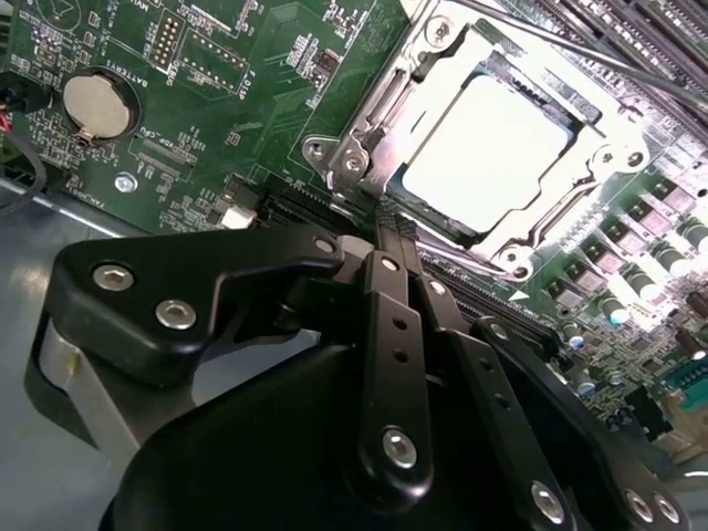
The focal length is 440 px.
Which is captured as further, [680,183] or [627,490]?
[680,183]

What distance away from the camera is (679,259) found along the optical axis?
0.162m

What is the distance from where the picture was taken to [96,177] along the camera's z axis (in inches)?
6.14

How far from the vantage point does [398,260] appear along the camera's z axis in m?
0.125

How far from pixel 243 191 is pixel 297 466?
0.316ft

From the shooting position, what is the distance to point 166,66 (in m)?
0.135

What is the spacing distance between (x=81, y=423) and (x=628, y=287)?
0.192 meters

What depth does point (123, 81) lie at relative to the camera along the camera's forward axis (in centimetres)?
13.7

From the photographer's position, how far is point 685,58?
13.0cm

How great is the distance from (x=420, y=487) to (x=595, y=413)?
0.206m

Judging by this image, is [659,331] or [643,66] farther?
[659,331]

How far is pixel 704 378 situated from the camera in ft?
0.647

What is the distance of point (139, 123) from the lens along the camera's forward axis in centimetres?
14.5

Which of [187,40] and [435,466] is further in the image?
[187,40]

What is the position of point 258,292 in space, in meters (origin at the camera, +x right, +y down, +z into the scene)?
(-0.021, 0.007, 0.099)

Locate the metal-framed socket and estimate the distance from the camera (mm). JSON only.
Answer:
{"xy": [356, 155], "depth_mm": 144}

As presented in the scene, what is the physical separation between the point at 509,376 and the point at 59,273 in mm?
95

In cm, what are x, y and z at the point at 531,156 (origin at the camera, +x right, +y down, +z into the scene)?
(5.8, -3.5, 14.2)

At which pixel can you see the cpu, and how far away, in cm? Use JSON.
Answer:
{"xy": [487, 149], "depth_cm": 14.0}

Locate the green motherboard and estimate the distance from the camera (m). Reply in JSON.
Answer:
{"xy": [222, 66], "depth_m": 0.135}
